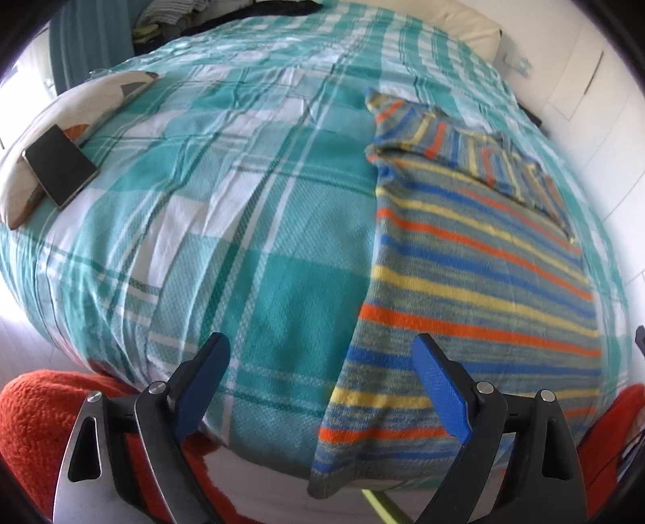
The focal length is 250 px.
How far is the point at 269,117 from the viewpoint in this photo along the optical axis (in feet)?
0.83

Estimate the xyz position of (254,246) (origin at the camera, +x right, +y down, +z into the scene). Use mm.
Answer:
(-45, -14, 167)

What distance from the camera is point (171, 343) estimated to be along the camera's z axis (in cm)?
13.2

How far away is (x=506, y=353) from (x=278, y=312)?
0.590ft

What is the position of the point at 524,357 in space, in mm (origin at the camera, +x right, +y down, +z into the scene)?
(174, 76, 147)

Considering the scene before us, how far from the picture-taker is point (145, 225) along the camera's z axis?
15.7cm

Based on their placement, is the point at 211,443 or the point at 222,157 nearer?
the point at 211,443

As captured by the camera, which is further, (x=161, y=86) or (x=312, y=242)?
(x=161, y=86)

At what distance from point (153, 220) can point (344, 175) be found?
0.553ft

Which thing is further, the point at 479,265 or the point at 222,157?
the point at 222,157

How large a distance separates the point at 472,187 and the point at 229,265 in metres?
0.27

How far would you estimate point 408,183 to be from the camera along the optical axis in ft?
0.72

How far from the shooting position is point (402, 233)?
0.609 ft

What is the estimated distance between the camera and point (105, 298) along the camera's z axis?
128 millimetres

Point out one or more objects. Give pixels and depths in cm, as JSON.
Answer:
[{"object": "striped sweater", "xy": [476, 274], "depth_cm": 17.7}, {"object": "bed", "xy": [250, 226], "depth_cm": 17.4}]

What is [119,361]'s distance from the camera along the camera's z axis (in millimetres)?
125

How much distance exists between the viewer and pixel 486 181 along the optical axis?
248 mm
